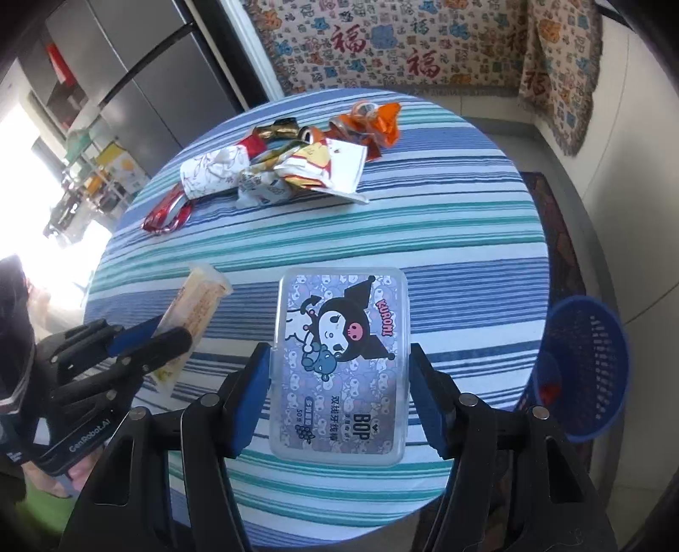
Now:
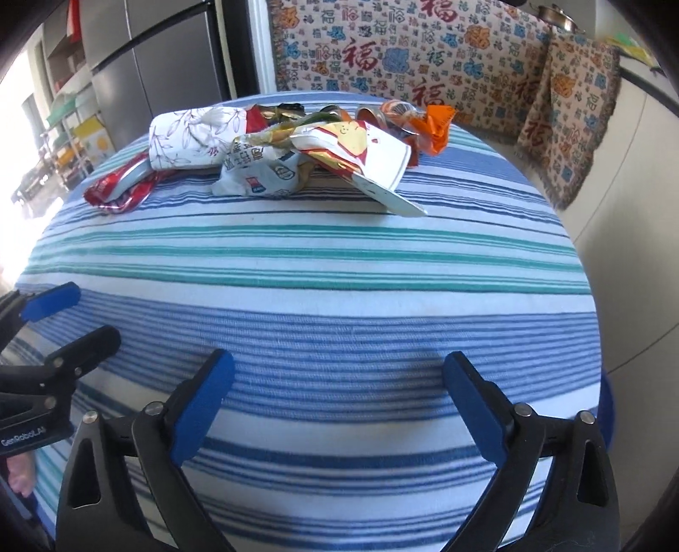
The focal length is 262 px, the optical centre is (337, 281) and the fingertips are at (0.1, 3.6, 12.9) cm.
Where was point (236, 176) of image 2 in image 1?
[249, 194]
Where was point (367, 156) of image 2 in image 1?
[332, 166]
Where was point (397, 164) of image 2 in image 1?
[355, 165]
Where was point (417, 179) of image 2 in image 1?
[381, 167]
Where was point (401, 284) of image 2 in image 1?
[360, 252]
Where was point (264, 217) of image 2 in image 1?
[273, 220]
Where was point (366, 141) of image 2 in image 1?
[328, 154]
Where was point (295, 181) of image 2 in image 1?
[288, 192]
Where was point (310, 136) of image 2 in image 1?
[286, 165]
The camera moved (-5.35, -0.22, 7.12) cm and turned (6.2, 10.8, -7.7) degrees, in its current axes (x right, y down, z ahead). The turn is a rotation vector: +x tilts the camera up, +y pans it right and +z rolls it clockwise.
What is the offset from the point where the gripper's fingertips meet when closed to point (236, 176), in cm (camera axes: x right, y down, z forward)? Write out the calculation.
Same point in image 1: (249, 194)
Lens distortion: significant, but it mostly cancels in the depth
Without the rotation = (249, 194) rotated by (-6.2, -10.8, 7.7) degrees = (206, 204)
Parallax in x = 206 - 236 = -30 px
Pixels from centre = 206 - 337 = -131 px
Depth = (focal length × move right - pixels from centre × move ahead) / parallax = (262 × (-5.35) - (-131) × 7.12) / (-30) = (-1401.7 - (-932.72)) / (-30) = -468.98 / (-30) = 15.6 cm
Right of the camera ≈ -6.8 cm
Down from the camera ≈ -7.0 cm
Offset = (right, down, depth) - fingertips = (-6.8, -7.0, 15.6) - (0.1, 3.6, 12.9) = (-6.9, -10.6, 2.7) cm
Between the fingers? no
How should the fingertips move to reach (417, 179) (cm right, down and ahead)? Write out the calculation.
Same point in image 1: (381, 167)
Lens distortion: small
Without the rotation = (381, 167) rotated by (-6.2, -10.8, 7.7) degrees = (343, 204)
Parallax in x = 343 - 417 = -74 px
Pixels from centre = 343 - 337 = 6 px
Depth = (focal length × move right - pixels from centre × move ahead) / parallax = (262 × (-5.35) - 6 × 7.12) / (-74) = (-1401.7 - 42.72) / (-74) = -1444.42 / (-74) = 19.5 cm
Right of the camera ≈ 6.6 cm
Down from the camera ≈ -8.3 cm
Offset = (right, down, depth) - fingertips = (6.6, -8.3, 19.5) - (0.1, 3.6, 12.9) = (6.5, -11.9, 6.6) cm
Between the fingers? no
